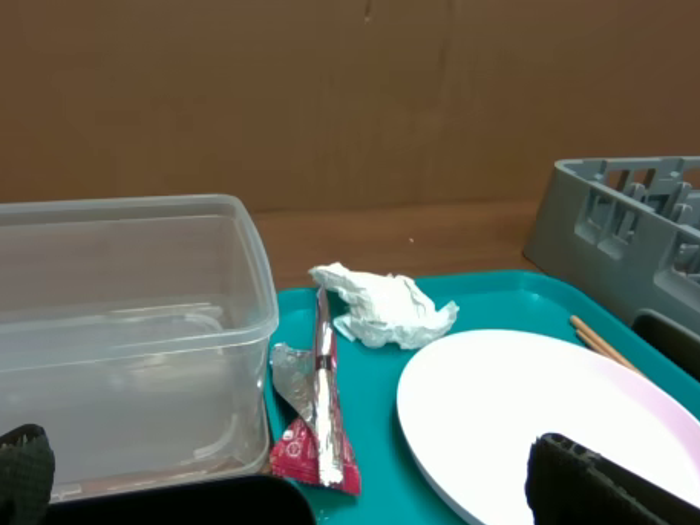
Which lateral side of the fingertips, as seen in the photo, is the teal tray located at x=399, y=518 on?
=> right
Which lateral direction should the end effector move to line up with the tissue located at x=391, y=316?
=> right
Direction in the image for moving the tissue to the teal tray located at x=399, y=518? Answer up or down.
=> down
